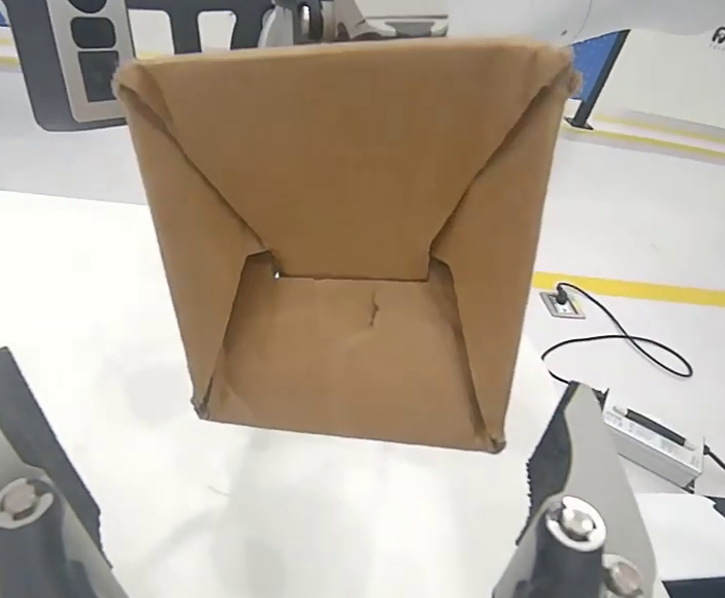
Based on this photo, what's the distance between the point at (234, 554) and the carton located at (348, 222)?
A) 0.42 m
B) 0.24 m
B)
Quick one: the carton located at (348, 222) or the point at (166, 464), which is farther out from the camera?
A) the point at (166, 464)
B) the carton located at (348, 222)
A)
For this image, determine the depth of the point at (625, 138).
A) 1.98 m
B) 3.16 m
B)
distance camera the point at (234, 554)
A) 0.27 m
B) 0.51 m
A)
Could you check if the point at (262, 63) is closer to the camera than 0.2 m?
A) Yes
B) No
A)
